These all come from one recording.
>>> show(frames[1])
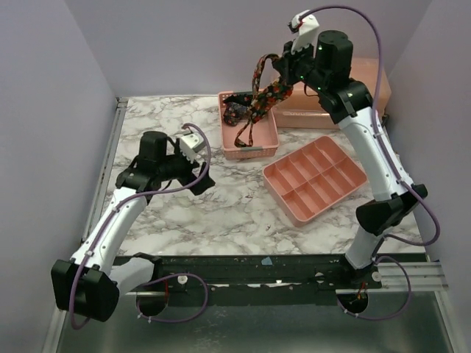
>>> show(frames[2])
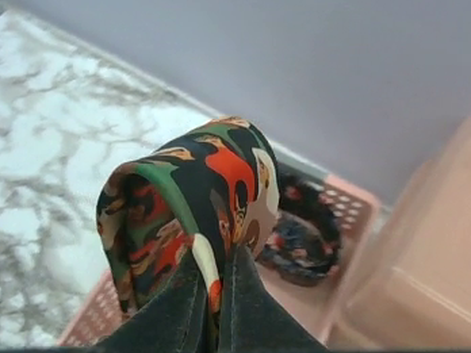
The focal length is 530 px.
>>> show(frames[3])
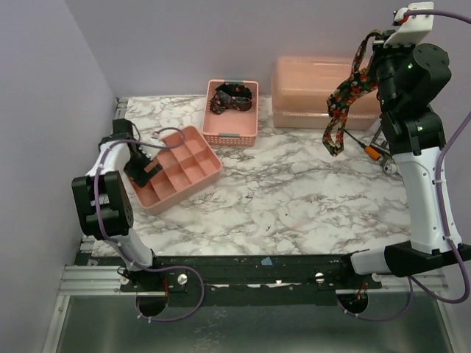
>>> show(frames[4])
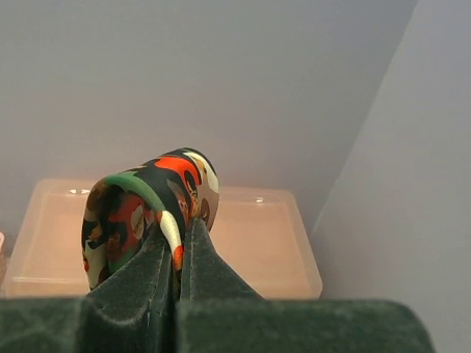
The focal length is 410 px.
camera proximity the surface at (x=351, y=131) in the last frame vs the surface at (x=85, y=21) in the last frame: surface at (x=85, y=21) in the last frame
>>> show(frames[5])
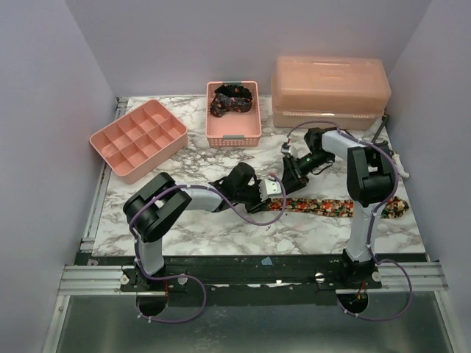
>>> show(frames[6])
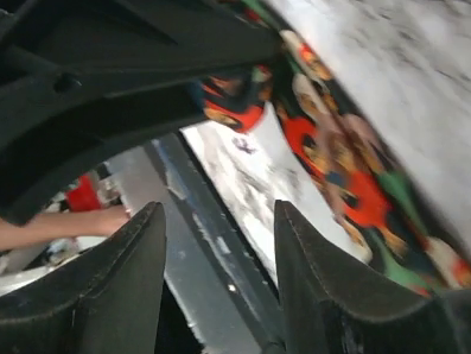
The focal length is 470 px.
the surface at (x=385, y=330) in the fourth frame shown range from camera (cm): 3.4
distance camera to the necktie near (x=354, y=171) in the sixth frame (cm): 17.0
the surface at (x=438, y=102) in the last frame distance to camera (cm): 13.1
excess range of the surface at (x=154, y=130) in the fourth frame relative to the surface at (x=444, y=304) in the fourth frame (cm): 10.5
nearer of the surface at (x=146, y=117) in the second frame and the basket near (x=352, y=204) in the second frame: basket near (x=352, y=204) in the second frame
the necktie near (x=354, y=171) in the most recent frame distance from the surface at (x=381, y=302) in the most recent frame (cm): 10.3
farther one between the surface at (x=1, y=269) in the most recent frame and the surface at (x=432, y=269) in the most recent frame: surface at (x=1, y=269) in the most recent frame
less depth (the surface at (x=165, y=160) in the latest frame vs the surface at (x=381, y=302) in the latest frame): surface at (x=381, y=302) in the latest frame
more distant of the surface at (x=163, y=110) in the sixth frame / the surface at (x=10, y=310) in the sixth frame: surface at (x=163, y=110) in the sixth frame
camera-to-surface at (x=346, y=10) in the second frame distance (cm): 47.2
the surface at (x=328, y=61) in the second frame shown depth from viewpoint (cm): 53.2
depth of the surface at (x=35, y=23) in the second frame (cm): 78.3
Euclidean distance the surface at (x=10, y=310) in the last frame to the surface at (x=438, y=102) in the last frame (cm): 11.7
